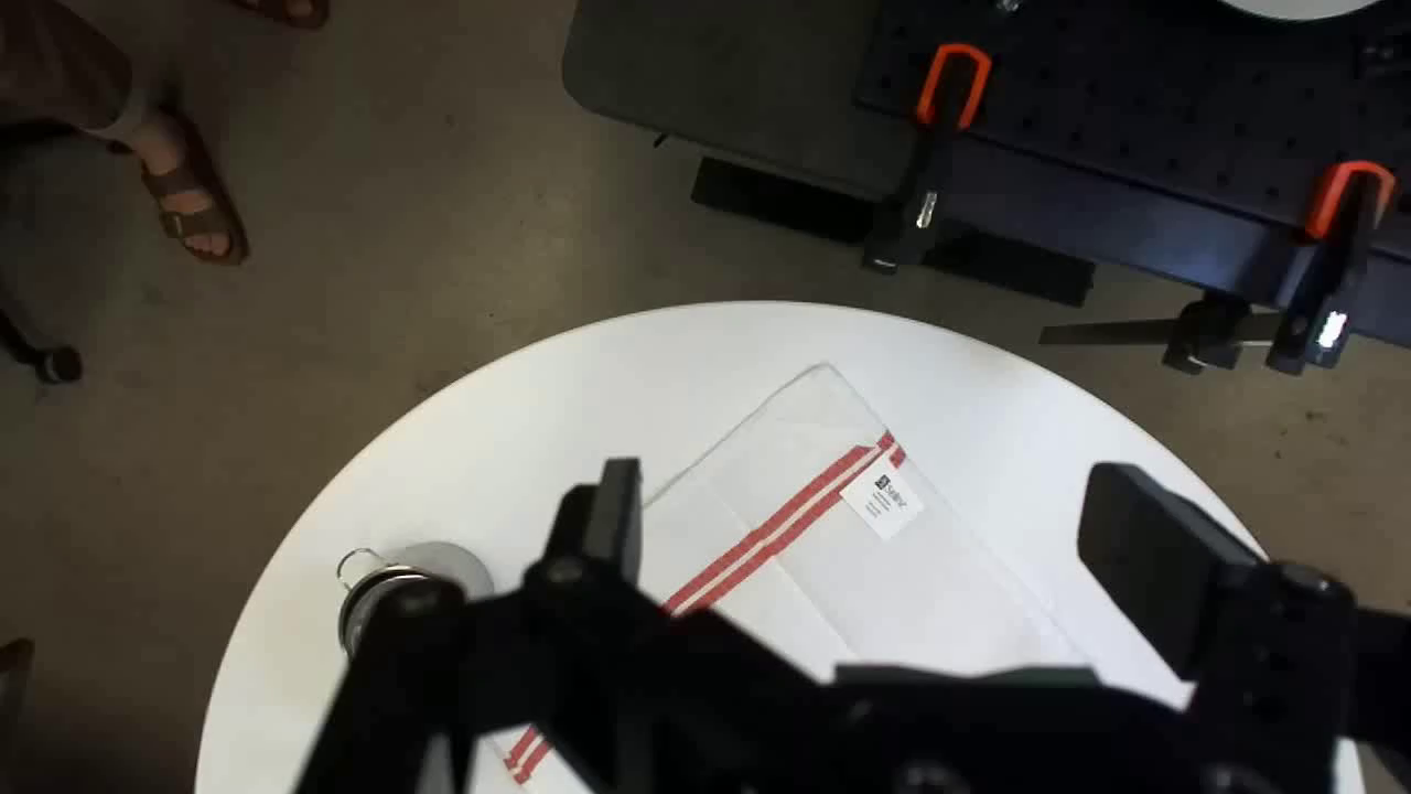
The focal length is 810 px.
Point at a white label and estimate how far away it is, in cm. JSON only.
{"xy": [879, 494], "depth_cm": 60.8}
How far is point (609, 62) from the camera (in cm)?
45.6
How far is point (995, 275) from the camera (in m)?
1.287
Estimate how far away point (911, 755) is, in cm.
7.4
